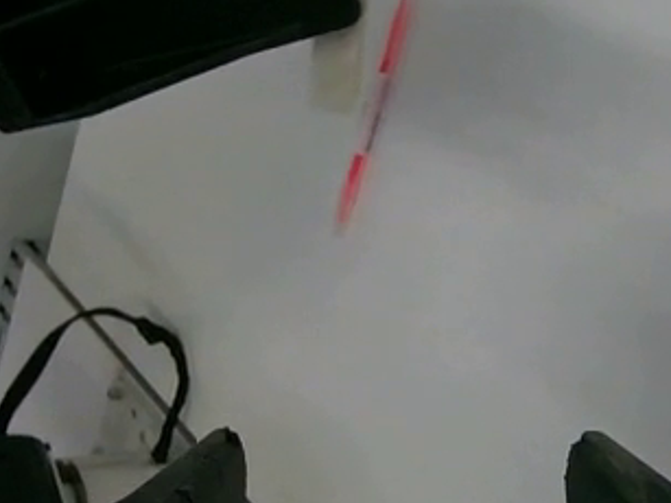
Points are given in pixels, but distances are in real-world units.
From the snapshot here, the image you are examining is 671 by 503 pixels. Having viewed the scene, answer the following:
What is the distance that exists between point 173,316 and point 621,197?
0.38 meters

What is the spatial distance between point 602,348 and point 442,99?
166mm

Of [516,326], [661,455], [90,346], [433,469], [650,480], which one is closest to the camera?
[650,480]

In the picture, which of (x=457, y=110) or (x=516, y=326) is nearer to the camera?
(x=516, y=326)

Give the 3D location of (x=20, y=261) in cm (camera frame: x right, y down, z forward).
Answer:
(-30.6, 1.1, 87.6)

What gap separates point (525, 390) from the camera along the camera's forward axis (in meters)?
0.42

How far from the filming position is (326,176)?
0.54 metres

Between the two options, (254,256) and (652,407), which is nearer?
(652,407)

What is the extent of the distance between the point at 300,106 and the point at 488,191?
6.59 inches

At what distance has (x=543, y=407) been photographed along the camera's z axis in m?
0.41

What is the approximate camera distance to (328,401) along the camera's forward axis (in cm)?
53.1

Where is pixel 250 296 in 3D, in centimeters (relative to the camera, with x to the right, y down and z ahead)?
(-5.7, 3.1, 59.5)

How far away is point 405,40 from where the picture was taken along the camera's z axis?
1.634ft

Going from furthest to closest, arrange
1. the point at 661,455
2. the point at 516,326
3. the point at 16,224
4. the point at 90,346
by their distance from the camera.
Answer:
1. the point at 16,224
2. the point at 90,346
3. the point at 516,326
4. the point at 661,455

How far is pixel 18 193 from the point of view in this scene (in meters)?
0.88

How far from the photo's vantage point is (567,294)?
0.41 meters

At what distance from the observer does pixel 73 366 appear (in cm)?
76.5

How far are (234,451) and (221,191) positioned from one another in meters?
0.49

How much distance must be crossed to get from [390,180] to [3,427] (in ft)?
1.03

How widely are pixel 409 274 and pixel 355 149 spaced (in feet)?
0.29

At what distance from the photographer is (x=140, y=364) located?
0.69m

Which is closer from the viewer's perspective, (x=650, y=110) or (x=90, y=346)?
(x=650, y=110)

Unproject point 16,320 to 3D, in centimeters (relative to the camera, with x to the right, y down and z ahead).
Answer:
(-30.6, 6.8, 85.8)
